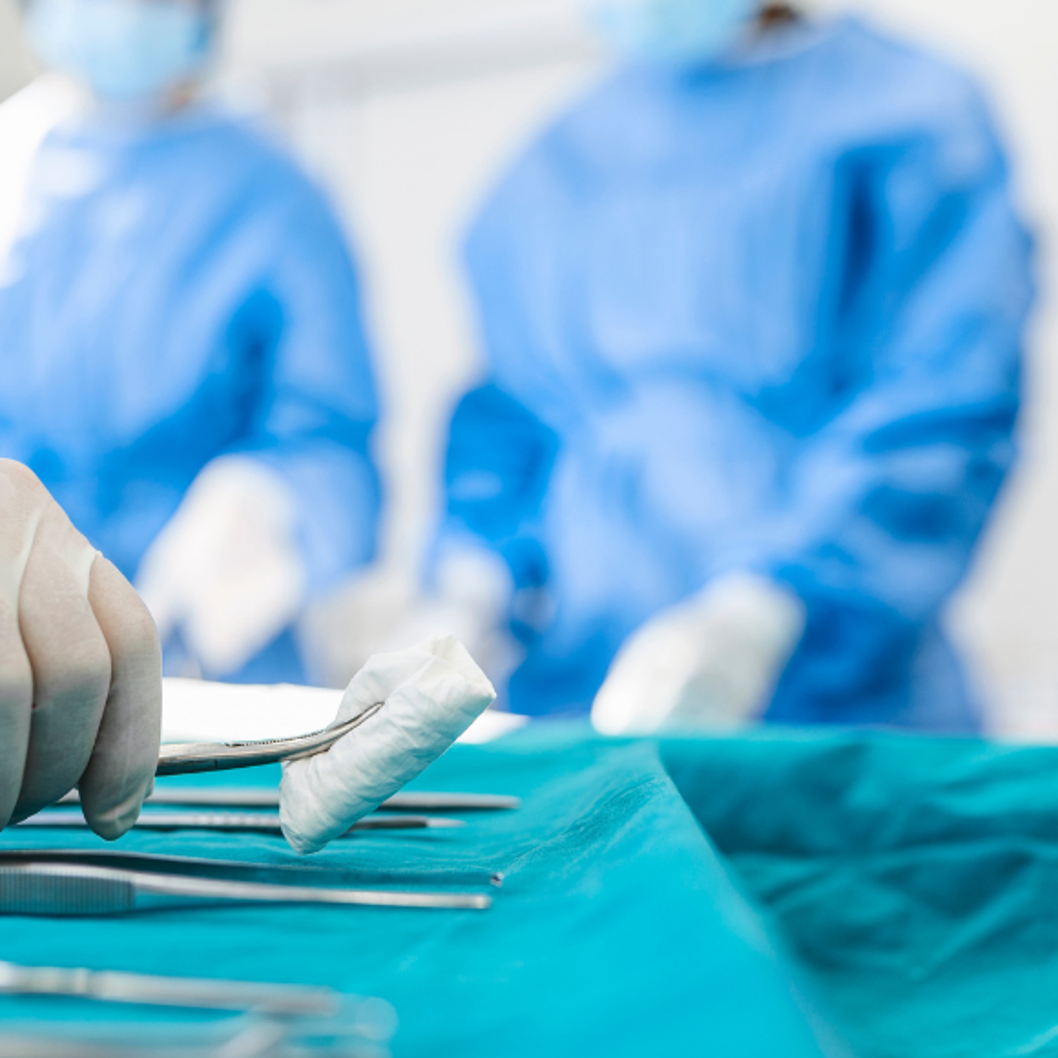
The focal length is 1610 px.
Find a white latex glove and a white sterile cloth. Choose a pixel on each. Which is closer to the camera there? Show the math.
White latex glove: pixel (227, 566), depth ≈ 113.2 cm
White sterile cloth: pixel (383, 739), depth ≈ 34.0 cm
Depths: 34.0 < 113.2
Closer: white sterile cloth
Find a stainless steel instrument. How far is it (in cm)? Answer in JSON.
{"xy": [28, 880], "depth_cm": 32.5}
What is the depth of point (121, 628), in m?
0.372
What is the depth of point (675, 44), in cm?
104.5
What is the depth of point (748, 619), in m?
0.886
